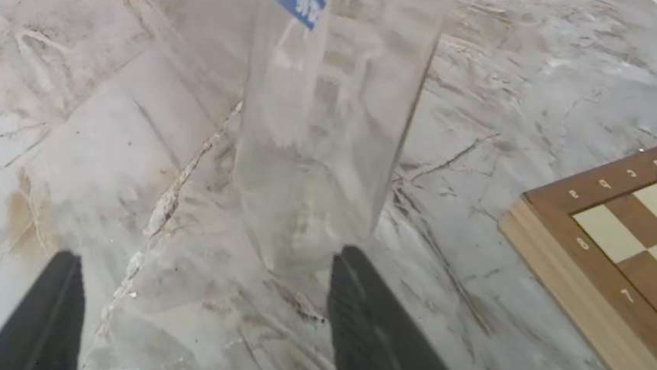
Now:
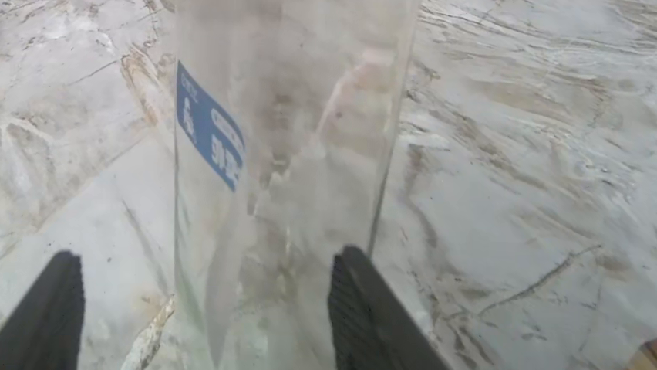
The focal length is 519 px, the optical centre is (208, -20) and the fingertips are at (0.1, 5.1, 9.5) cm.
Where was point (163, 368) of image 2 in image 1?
[182, 219]
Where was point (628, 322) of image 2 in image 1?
[512, 183]
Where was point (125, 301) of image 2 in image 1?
[147, 173]
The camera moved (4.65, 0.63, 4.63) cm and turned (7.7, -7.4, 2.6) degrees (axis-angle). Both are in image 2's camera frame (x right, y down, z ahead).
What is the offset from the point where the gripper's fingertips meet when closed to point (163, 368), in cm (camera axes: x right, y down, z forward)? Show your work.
Match in image 1: (182, 219)
Lens distortion: small
Without the rotation = (182, 219) rotated by (-7.7, 7.4, -2.6) degrees = (263, 310)
Shift in x = 263 - 163 = 100 px
Pixels from centre = 263 - 208 = 55 px
Depth = (focal length * move right - pixels from centre * move ahead) / shift = (519 * 4.65 - 55 * 4.63) / 100 = (2413.35 - 254.65) / 100 = 2158.7 / 100 = 21.6 cm
Right of the camera: about -1.9 cm
Down from the camera: about 15.1 cm
Offset = (right, down, depth) - fingertips = (-1.9, 15.1, 21.6) - (0.1, 5.1, 9.5) = (-2.0, 10.0, 12.1) cm
If I closed now, would that point be between the fingertips? no
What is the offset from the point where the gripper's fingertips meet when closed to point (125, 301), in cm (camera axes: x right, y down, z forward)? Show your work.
Match in image 1: (147, 173)
Lens distortion: small
Without the rotation = (147, 173) rotated by (-7.7, 7.4, -2.6) degrees = (224, 257)
Shift in x = 224 - 125 = 99 px
Pixels from centre = 224 - 208 = 16 px
Depth = (focal length * move right - pixels from centre * move ahead) / shift = (519 * 4.65 - 16 * 4.63) / 99 = (2413.35 - 74.08) / 99 = 2339.27 / 99 = 23.6 cm
Right of the camera: about -3.8 cm
Down from the camera: about 13.6 cm
Offset = (right, down, depth) - fingertips = (-3.8, 13.6, 23.6) - (0.1, 5.1, 9.5) = (-3.9, 8.5, 14.1) cm
If I closed now, would that point be between the fingertips? no
